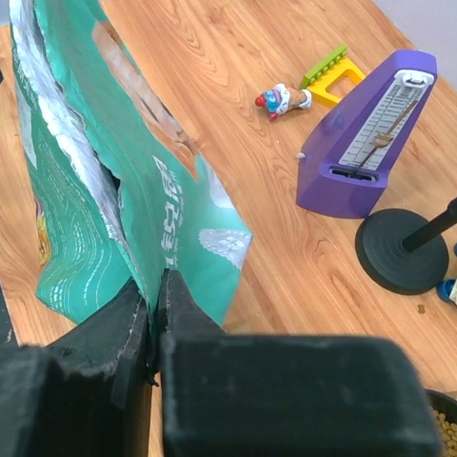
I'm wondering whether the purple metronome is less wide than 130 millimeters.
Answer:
yes
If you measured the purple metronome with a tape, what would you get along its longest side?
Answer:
203 millimeters
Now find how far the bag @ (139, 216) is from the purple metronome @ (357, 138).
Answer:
376 millimeters
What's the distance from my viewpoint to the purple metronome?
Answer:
432 millimeters
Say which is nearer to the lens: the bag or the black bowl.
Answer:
the bag
